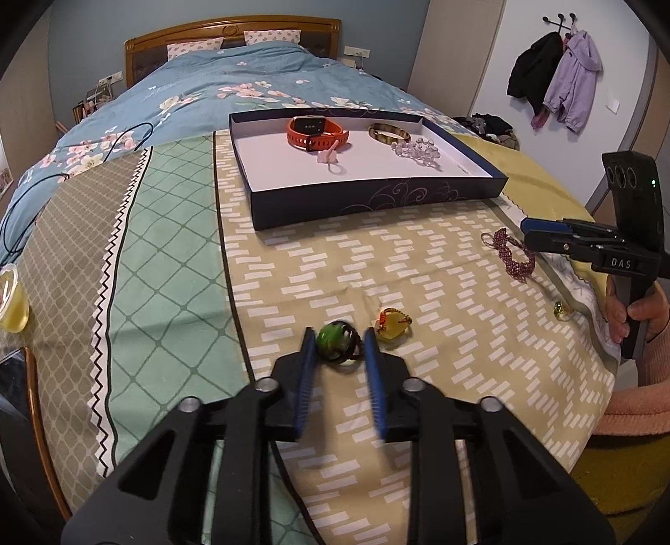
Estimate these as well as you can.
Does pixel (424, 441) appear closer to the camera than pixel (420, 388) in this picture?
yes
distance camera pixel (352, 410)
Relative to the camera, pixel (352, 410) sits at a depth of 4.3 inches.
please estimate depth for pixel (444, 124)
The photo places pixel (444, 124) at a depth of 30.8 inches.
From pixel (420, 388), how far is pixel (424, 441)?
The straight-line distance between pixel (420, 388) and pixel (424, 441) is 0.9 inches.
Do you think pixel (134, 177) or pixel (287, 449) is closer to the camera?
Checking pixel (134, 177) against pixel (287, 449), the one with less depth is pixel (287, 449).
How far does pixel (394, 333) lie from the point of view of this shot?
The photo places pixel (394, 333) at a depth of 5.2 inches.
